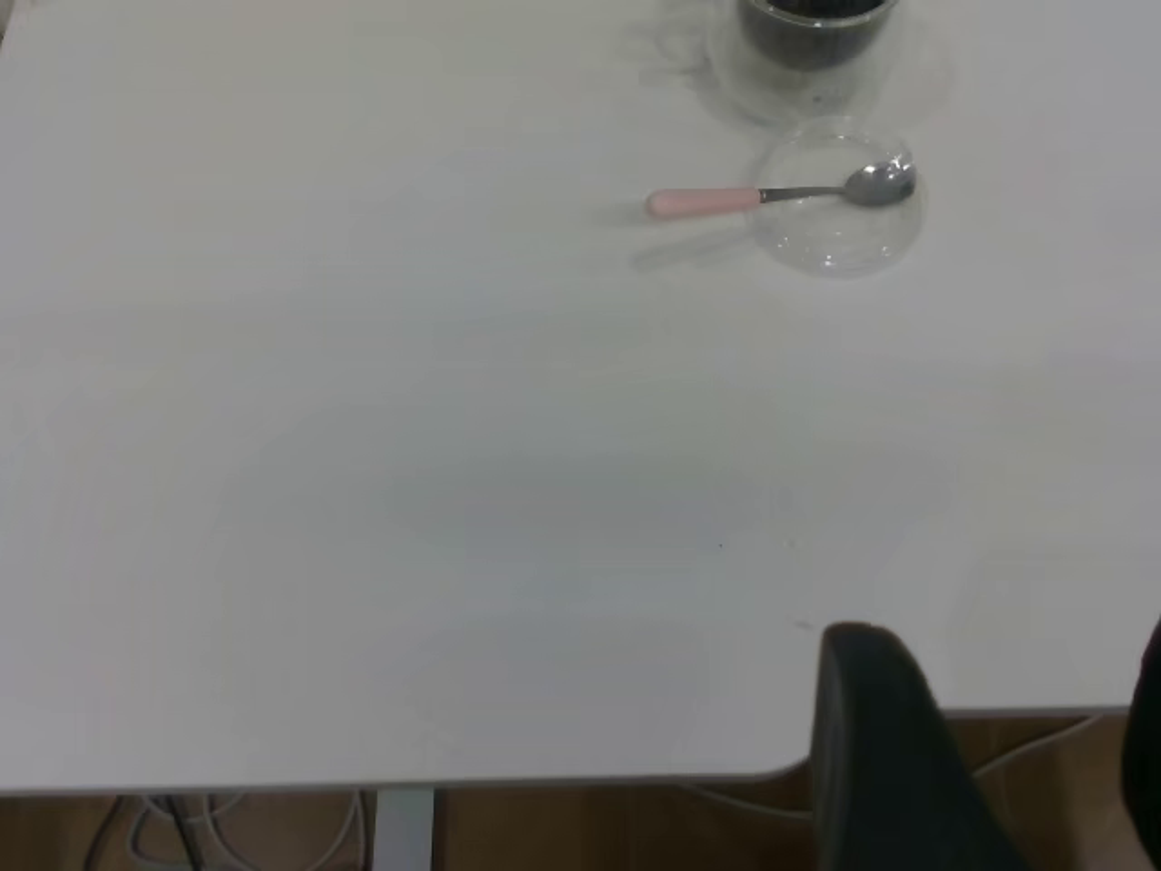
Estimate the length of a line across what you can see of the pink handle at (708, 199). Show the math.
Real span ≈ 5.7 cm
Edges: (646, 206), (758, 195)
Span in pixels = √((758 - 646)² + (206 - 195)²) = 113 px
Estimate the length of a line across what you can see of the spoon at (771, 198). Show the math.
Real span ≈ 13.4 cm
Edges: (651, 215), (915, 178)
Span in pixels = √((915 - 651)² + (215 - 178)²) = 267 px
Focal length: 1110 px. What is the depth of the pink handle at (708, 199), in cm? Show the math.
Depth = focal length × real span / span in pixels = 1110 × 5.7 / 113 = 56.0 cm
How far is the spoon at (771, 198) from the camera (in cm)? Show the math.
Depth = focal length × real span / span in pixels = 1110 × 13.4 / 267 = 55.7 cm
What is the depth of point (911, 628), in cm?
47.2
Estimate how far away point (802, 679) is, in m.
0.463
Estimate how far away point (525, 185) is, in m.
0.570
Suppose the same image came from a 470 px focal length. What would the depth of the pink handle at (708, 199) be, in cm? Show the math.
Depth = focal length × real span / span in pixels = 470 × 5.7 / 113 = 23.7 cm
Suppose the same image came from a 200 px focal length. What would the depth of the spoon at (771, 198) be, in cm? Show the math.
Depth = focal length × real span / span in pixels = 200 × 13.4 / 267 = 10.0 cm
